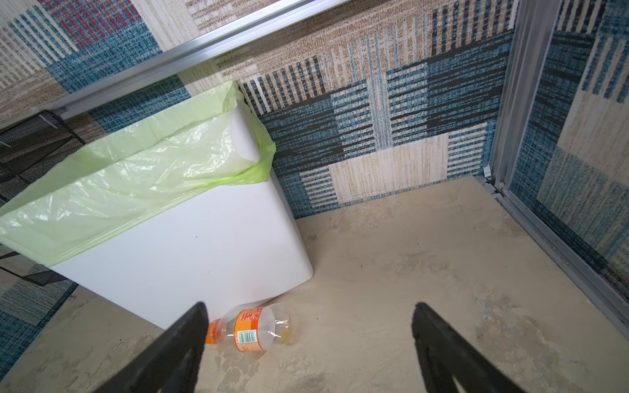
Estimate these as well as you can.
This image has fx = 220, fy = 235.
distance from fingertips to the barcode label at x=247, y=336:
11.6 in.
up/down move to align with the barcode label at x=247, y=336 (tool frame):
Down by 9.4 in.
